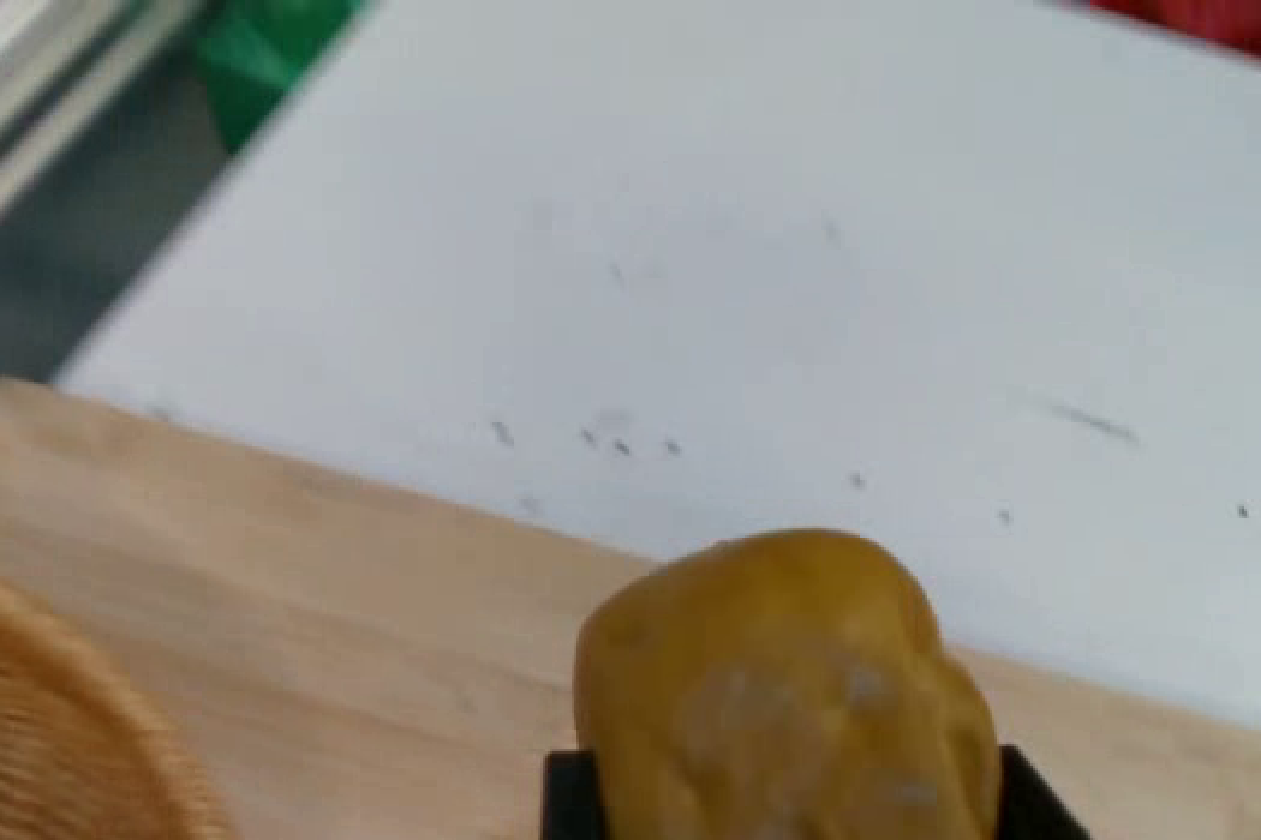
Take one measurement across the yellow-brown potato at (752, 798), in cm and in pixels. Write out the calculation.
Real size ≈ 4.4 cm
Opposite edges: (606, 812), (998, 777)
Apparent size = sqrt((998 - 606)^2 + (812 - 777)^2) = 394 px
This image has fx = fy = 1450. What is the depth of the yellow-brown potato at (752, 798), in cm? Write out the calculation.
Depth = focal length * real size / apparent size = 1450 * 4.4 / 394 = 16.2 cm
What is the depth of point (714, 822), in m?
0.16
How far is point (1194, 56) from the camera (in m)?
0.52
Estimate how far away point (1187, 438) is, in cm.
43.5
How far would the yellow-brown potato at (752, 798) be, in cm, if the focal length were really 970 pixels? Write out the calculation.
Depth = focal length * real size / apparent size = 970 * 4.4 / 394 = 10.8 cm
